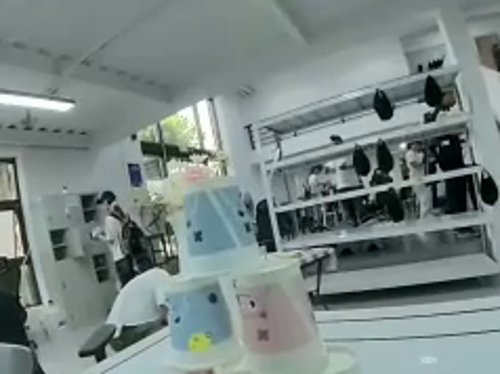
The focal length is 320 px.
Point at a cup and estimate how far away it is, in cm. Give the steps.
Position in the image: (204, 341)
Edges: (195, 277), (208, 369)
Size in the image = sqrt((208 - 195)^2 + (369 - 277)^2) = 93 px
Actual size ≈ 8.5 cm
Distance from the camera = focal length * actual size / size in the image = 320 * 8.5 / 93 = 29.2 cm
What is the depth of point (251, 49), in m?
3.397
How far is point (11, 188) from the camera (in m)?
3.917
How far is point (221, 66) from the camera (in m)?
3.661
